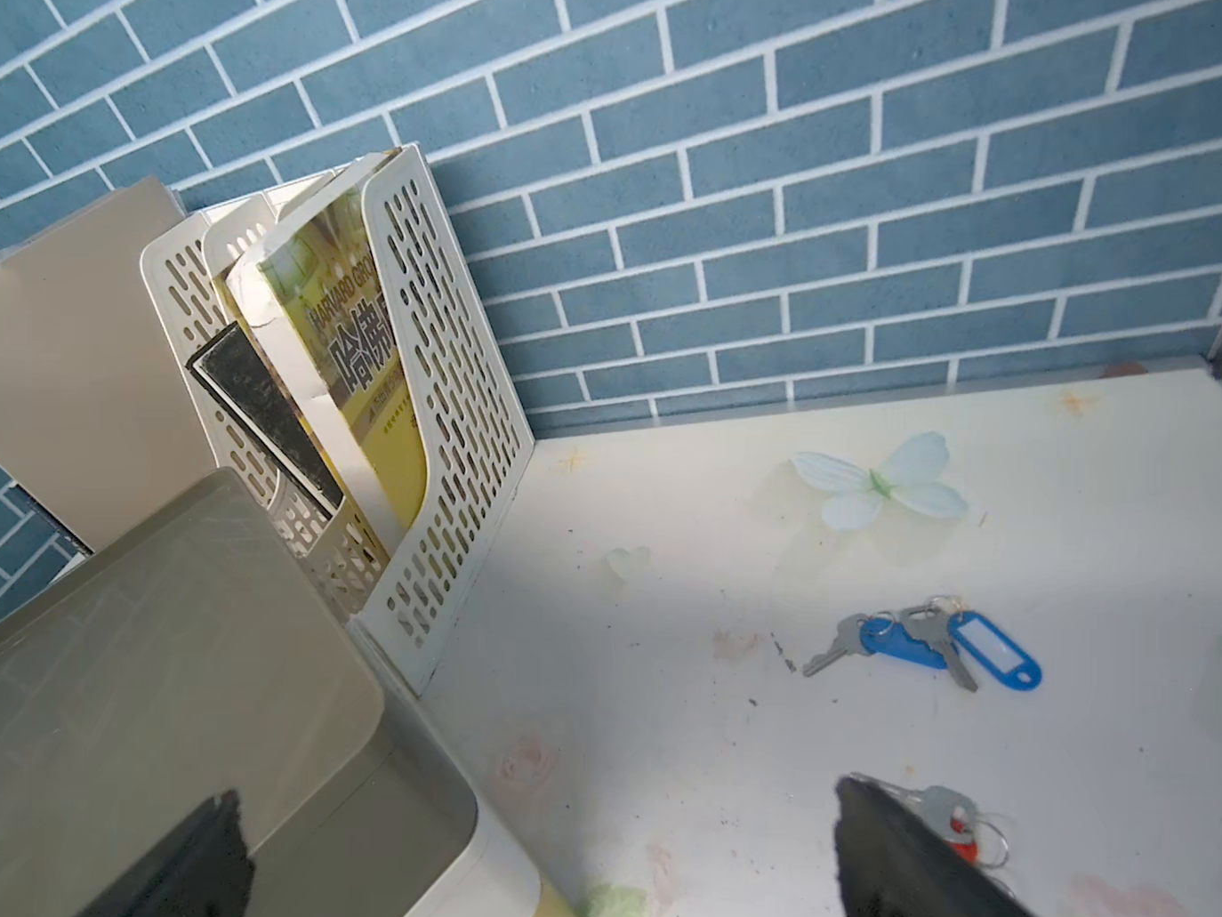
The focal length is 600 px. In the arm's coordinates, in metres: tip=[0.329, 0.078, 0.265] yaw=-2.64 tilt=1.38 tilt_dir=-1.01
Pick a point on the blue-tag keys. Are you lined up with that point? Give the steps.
Blue-tag keys: at (928, 642)
Going straight down, the gripper lands: below the image
Error right in the image ≈ 0.161 m
Error up in the image ≈ 0.175 m
Image right, in the arm's axes = (cos(yaw), sin(yaw)) = (cos(-2.64), sin(-2.64)) = (-0.877, -0.481)
Image up, in the arm's axes = (-sin(yaw), cos(yaw)) = (0.481, -0.877)
Move = error right · image right + error up · image up = 0.161 · (-0.877, -0.481) + 0.175 · (0.481, -0.877) = (-0.057, -0.231) m
Goal = tip + move = (0.329, 0.078) + (-0.057, -0.231) = (0.272, -0.153) m
Length of the move = √((-0.057)² + (-0.231)²) = 0.238 m
Lined up (within 0.02 m)? 0.238 ≥ 0.02, so no
